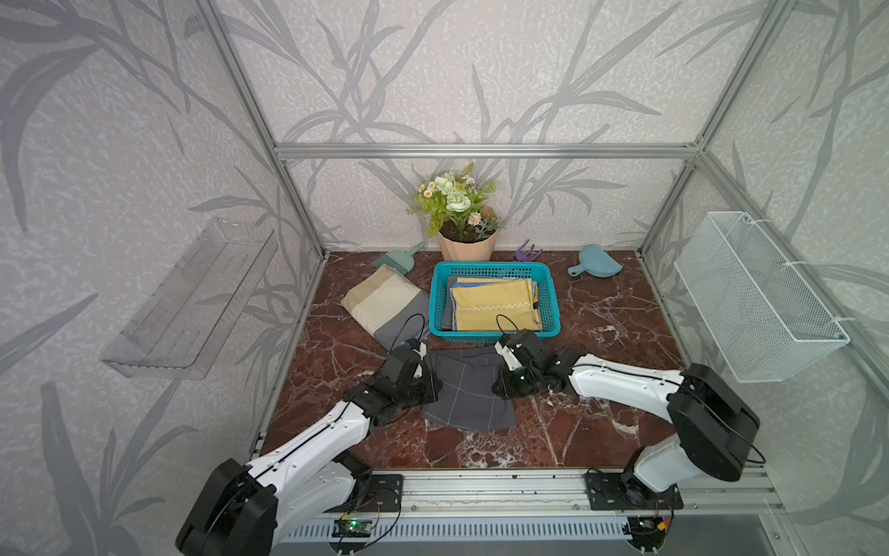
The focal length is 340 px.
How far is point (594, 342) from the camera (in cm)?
99.9
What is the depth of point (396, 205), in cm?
113.7
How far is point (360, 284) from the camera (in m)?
1.09
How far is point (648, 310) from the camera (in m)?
1.07
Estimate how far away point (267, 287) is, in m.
0.97
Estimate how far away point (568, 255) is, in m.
1.22
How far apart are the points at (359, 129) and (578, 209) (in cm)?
72.9
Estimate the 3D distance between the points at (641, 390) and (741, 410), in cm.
12.4
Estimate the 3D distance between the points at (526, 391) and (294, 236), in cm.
87.8
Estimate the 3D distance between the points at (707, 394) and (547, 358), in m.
0.27
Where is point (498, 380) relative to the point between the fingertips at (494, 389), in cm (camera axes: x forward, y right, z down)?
-3.6, 0.8, -3.5
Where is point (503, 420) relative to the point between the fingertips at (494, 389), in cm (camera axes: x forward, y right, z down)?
-5.0, 1.7, 5.6
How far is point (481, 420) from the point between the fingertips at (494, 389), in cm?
8.0
